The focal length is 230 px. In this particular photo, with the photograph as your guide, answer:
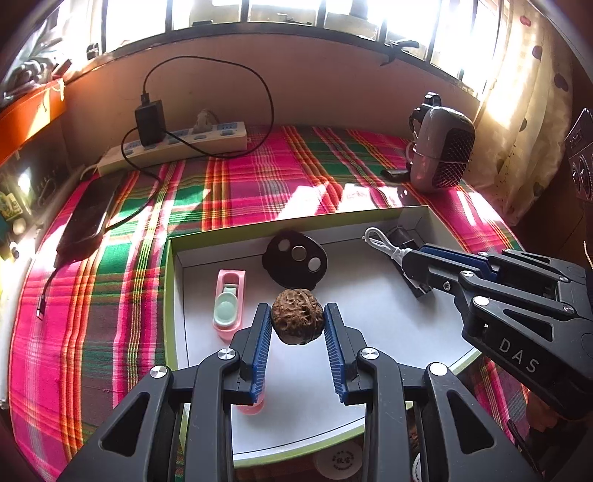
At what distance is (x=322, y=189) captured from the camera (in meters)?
0.257

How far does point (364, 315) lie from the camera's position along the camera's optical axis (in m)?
0.159

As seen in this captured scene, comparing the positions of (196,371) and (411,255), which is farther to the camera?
(411,255)

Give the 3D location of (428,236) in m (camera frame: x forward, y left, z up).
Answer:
(0.209, -0.137, 0.016)

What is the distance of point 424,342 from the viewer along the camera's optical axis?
0.147 metres

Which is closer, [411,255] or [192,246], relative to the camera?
[411,255]

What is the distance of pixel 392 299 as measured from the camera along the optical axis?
170mm

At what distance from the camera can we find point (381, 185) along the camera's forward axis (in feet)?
0.937

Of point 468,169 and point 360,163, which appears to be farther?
point 468,169

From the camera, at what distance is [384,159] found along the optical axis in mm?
353

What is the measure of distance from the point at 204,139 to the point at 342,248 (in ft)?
0.817

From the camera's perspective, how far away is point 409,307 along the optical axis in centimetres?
16.6

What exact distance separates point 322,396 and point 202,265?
0.429ft

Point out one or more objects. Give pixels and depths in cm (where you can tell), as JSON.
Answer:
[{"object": "brown walnut", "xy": [296, 320], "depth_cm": 10.4}, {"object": "phone", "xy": [89, 215]}, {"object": "short white USB cable", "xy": [381, 243]}, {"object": "power strip", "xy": [178, 143], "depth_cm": 27.4}]

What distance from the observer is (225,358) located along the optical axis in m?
0.075

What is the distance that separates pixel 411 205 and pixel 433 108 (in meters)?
0.139

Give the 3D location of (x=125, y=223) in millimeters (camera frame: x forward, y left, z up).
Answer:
(196, 185, 31)

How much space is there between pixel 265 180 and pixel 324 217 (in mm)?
120
